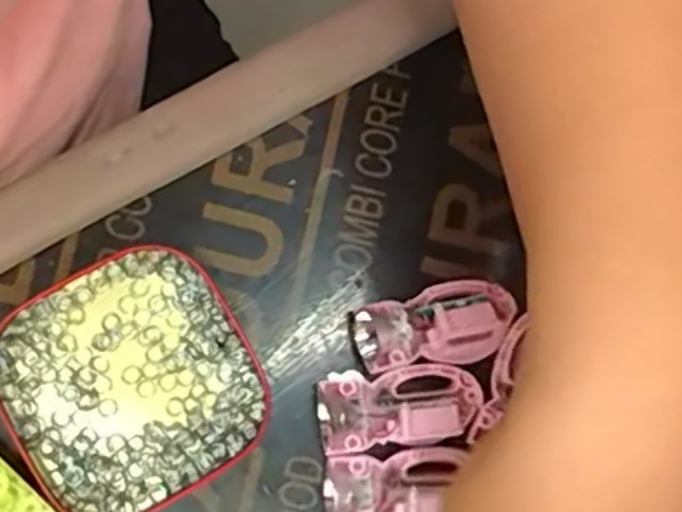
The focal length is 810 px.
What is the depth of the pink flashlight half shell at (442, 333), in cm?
34.0
